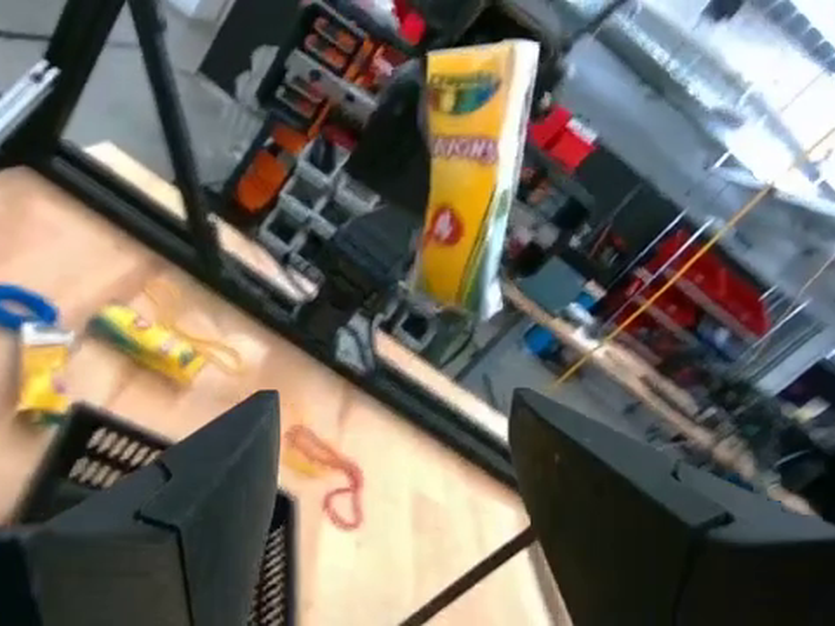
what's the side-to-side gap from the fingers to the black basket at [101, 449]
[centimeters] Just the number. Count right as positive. -15.3
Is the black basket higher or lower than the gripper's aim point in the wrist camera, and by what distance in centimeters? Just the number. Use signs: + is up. -13.7
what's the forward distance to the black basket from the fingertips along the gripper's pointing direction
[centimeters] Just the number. 19.0
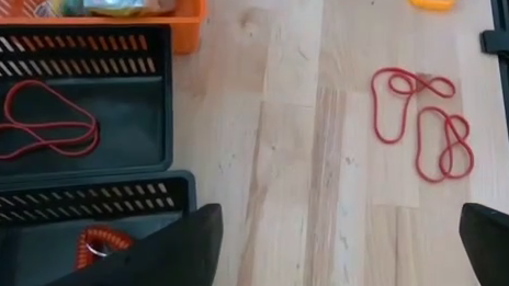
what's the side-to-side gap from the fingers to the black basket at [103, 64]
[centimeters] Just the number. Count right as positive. -17.0
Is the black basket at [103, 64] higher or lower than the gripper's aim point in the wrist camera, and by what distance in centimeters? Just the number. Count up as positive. 2.7
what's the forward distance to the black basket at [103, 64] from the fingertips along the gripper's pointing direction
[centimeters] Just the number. 18.5
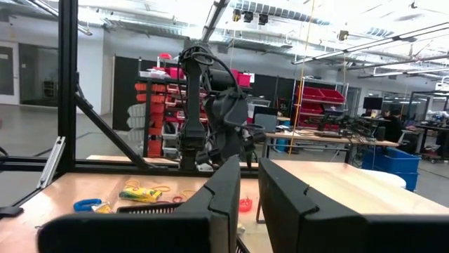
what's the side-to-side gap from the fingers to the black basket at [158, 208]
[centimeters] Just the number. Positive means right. -14.1
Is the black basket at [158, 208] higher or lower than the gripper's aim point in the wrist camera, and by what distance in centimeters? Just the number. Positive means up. -24.1
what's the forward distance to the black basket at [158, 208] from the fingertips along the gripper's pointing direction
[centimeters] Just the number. 25.6
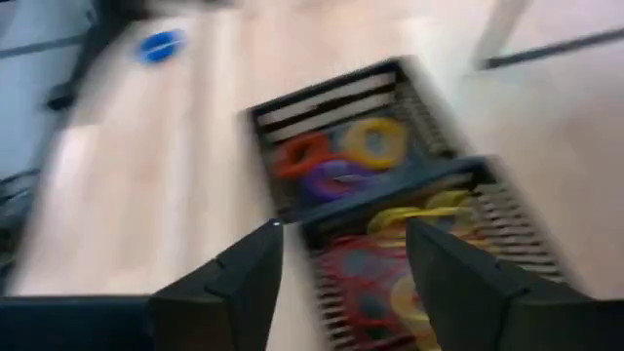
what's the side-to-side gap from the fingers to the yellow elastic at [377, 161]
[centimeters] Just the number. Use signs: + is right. 4.7
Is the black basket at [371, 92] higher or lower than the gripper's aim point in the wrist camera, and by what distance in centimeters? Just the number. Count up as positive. 2.6
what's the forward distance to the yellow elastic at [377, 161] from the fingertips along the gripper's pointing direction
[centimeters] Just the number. 17.7
